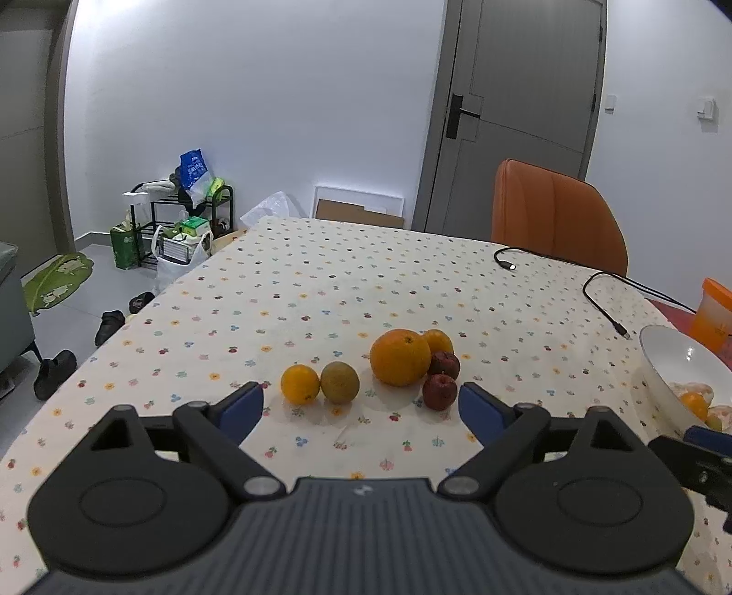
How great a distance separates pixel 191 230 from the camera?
1.46 meters

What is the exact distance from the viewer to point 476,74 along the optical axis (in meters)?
1.29

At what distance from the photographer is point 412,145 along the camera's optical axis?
4.980ft

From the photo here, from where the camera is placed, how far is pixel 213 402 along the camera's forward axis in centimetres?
19.8

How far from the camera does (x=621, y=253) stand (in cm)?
66.9

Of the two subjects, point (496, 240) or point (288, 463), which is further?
point (496, 240)

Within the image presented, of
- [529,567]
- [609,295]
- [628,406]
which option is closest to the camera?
[529,567]

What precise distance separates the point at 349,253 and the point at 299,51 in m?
1.51

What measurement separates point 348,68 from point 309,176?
0.60m

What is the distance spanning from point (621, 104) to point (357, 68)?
4.240 feet

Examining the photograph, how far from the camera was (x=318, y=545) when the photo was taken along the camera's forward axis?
0.143 feet

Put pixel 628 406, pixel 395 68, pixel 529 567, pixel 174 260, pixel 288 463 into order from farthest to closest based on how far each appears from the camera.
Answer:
1. pixel 174 260
2. pixel 395 68
3. pixel 628 406
4. pixel 288 463
5. pixel 529 567

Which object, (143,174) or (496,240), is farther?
(143,174)

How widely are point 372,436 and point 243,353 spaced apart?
0.11 m

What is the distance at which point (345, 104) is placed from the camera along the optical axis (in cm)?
144.2

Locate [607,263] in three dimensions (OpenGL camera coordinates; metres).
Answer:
(0.604, 0.106, -0.681)

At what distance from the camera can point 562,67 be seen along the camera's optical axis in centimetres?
118.1

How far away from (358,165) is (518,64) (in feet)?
3.24

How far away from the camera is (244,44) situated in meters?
1.30

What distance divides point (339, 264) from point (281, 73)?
152.9 centimetres

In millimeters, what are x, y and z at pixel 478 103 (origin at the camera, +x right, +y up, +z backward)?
(551, 969, -1361)

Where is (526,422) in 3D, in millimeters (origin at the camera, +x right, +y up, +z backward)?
(46, -32, -83)
